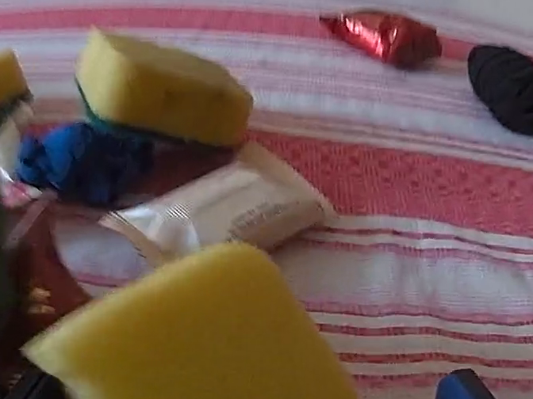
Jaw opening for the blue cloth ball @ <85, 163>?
3.1cm
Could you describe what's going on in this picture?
Assorted small items, including yellow sponges, wrapped packets and crumpled bundles, are scattered over a striped pink and white cloth. A yellow sponge-like block looms close to the camera at the bottom. The view is slightly blurry.
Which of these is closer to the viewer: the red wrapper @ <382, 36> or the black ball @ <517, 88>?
the black ball
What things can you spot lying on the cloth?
Yellow sponges, a white packet, shiny red wrappers, a blue bundle, a black bundle
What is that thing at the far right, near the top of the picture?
A dark, black bundle
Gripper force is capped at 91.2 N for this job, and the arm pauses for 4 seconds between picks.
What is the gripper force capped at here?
91.2 N
